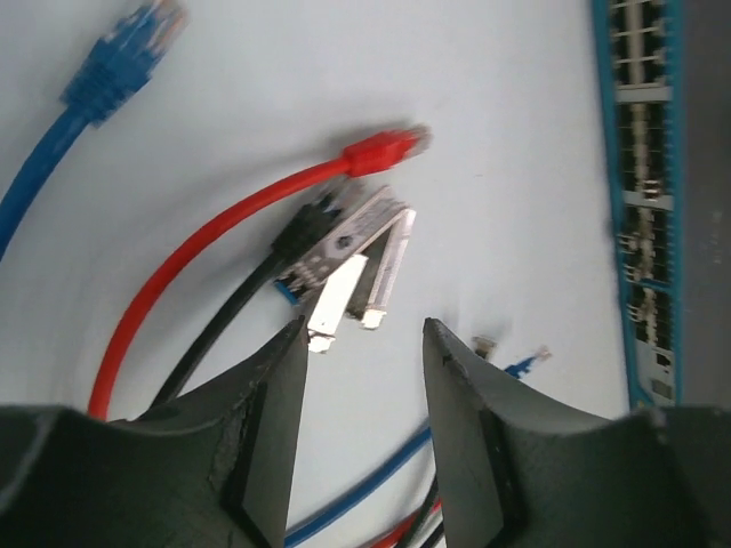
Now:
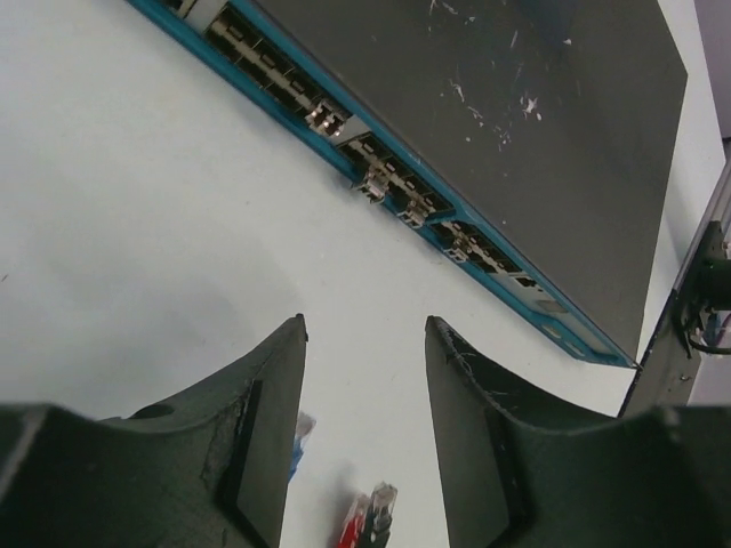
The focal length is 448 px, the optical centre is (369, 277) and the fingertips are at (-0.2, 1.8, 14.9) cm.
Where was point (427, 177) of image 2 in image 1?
[675, 256]
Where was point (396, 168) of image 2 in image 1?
[656, 238]
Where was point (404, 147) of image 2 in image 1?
[682, 231]
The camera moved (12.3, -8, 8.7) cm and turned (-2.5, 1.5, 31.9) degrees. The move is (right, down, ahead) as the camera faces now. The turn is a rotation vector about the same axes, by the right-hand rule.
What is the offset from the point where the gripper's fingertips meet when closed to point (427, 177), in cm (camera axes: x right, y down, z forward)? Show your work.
Match in image 1: (675, 256)
Lens distortion: small
Corrected for the turn = (675, 256) rotated by (2.5, -1.5, -31.9) degrees = (600, 83)
Shift in x = 600 − 427 = 173 px
Pixels from centre = 600 − 369 = 231 px
Depth = (focal length × move right − pixels from centre × move ahead) ÷ shift = (448 × 12.3 − 231 × 8.7) ÷ 173 = (5510.4 − 2009.7) ÷ 173 = 3500.7 ÷ 173 = 20.2 cm
Right of the camera = (x − centre x) × depth ÷ focal length = (427 − 369) × 20.2 ÷ 448 = 2.6 cm
Down from the camera = (y − centre y) × depth ÷ focal length = (177 − 277) × 20.2 ÷ 448 = -4.5 cm
From the fingertips = (right, down, depth) − fingertips = (2.6, -4.5, 20.2) − (-0.2, 1.8, 14.9) = (2.8, -6.3, 5.3) cm
Between the fingers? no
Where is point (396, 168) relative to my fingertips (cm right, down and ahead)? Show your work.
Match in image 1: (656, 238)
Lens distortion: small
Corrected for the turn = (656, 238) rotated by (2.5, -1.5, -31.9) degrees = (575, 77)
Shift in x = 575 − 396 = 179 px
Pixels from centre = 575 − 369 = 206 px
Depth = (focal length × move right − pixels from centre × move ahead) ÷ shift = (448 × 12.3 − 206 × 8.7) ÷ 179 = (5510.4 − 1792.2) ÷ 179 = 3718.2 ÷ 179 = 20.8 cm
Right of the camera = (x − centre x) × depth ÷ focal length = (396 − 369) × 20.8 ÷ 448 = 1.3 cm
Down from the camera = (y − centre y) × depth ÷ focal length = (168 − 277) × 20.8 ÷ 448 = -5.1 cm
From the fingertips = (right, down, depth) − fingertips = (1.3, -5.1, 20.8) − (-0.2, 1.8, 14.9) = (1.5, -6.9, 5.9) cm
Between the fingers? no
